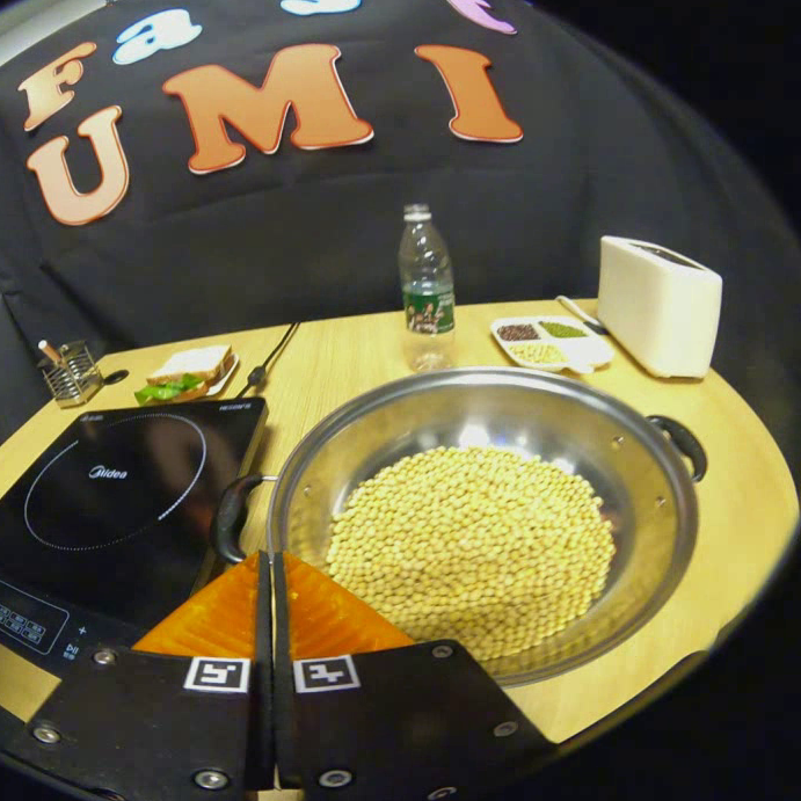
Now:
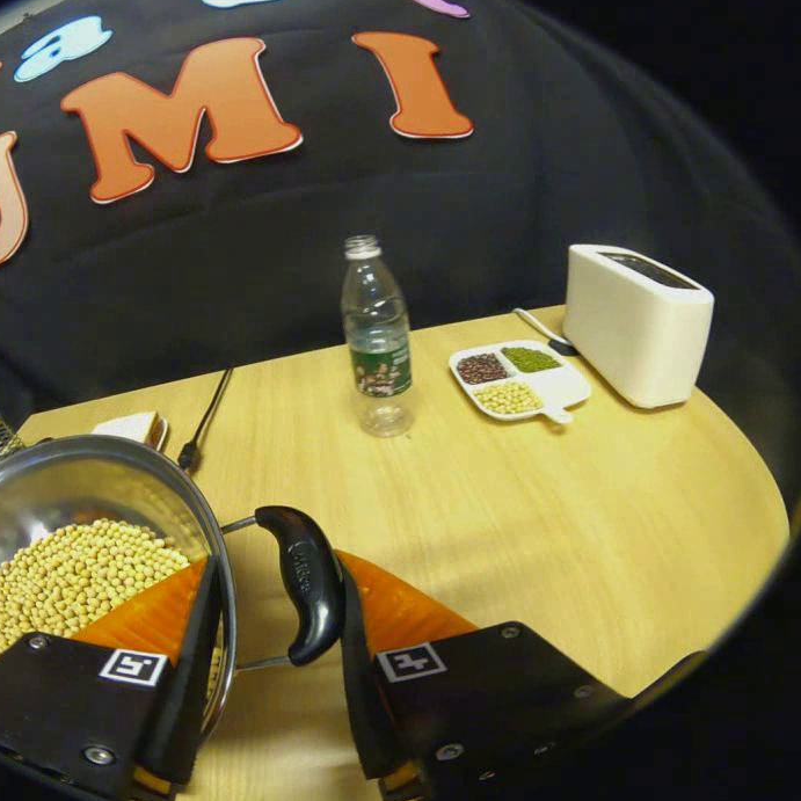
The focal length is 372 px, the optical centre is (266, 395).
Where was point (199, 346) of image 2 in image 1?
[269, 302]
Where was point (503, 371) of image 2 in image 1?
[537, 335]
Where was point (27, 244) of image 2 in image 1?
[124, 203]
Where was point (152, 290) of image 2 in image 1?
[234, 252]
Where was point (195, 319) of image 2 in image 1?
[270, 281]
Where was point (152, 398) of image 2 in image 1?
[223, 343]
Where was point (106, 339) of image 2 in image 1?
[186, 292]
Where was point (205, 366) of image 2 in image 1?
[273, 320]
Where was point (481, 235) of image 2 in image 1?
[528, 228]
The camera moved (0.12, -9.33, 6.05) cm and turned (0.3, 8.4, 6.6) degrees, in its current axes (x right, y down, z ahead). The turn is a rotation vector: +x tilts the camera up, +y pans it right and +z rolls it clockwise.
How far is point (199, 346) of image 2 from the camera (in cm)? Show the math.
Same point in image 1: (269, 302)
Lens distortion: too large to triangulate
Depth: about 66.3 cm
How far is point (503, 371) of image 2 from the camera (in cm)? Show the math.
Same point in image 1: (537, 335)
Lens distortion: too large to triangulate
Depth: about 38.2 cm
